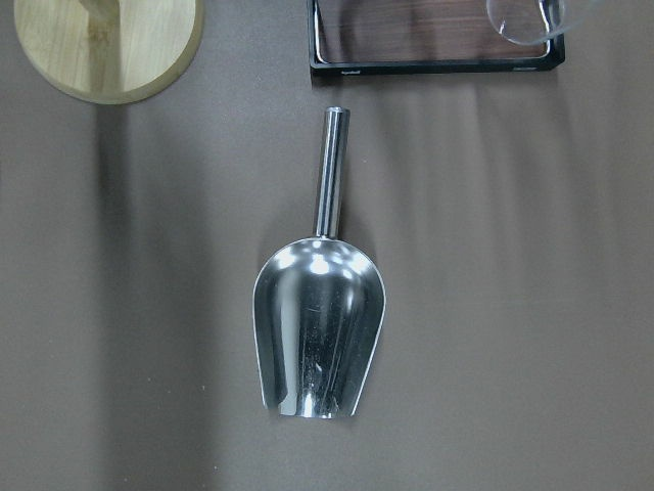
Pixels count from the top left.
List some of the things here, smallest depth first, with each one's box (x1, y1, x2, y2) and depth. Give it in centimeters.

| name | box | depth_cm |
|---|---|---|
| metal scoop | [253, 107, 385, 418] | 35.4 |
| round wooden stand | [14, 0, 203, 104] | 37.5 |
| black tray | [308, 0, 565, 76] | 39.2 |

